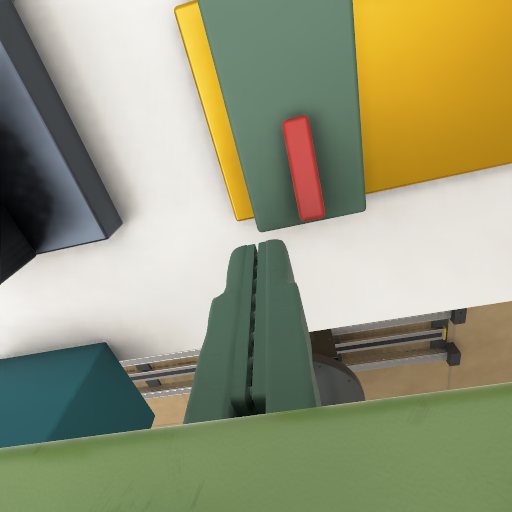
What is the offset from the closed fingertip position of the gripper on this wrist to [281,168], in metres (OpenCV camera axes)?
(0.007, -0.031, -0.019)

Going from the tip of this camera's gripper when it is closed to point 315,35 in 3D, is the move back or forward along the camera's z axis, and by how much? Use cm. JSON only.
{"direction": "back", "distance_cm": 4.2}

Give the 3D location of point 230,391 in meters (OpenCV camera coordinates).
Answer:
(-0.006, 0.030, 0.067)

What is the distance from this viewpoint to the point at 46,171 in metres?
0.15

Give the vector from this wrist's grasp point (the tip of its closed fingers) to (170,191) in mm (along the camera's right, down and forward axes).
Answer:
(-53, -32, 33)

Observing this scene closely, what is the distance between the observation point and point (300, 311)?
0.278ft

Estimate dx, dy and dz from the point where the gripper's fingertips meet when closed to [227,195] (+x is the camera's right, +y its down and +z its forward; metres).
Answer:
(-0.020, -0.030, 0.033)

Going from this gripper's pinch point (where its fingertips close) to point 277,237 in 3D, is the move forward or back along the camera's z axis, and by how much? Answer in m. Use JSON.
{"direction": "forward", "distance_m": 0.046}

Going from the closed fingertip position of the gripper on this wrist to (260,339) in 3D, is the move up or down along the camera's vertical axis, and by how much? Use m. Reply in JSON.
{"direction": "down", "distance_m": 0.027}

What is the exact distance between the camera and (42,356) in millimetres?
245

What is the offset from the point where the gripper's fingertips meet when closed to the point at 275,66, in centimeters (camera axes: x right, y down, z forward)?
(0.3, -6.2, -3.7)

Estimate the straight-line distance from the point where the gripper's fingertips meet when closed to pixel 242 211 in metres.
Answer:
0.03

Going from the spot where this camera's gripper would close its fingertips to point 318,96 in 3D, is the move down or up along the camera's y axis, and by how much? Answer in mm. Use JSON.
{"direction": "up", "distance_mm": 53}

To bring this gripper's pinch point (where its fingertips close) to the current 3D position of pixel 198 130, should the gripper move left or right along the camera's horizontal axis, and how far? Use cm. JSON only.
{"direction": "left", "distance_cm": 3.4}

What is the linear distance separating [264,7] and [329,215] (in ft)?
0.26

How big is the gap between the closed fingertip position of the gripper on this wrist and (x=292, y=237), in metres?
0.05

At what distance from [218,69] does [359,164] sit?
65mm

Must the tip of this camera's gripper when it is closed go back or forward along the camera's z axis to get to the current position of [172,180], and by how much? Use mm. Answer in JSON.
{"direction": "forward", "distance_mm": 29}

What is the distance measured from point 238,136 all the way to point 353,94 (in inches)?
1.79

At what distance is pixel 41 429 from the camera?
184 millimetres
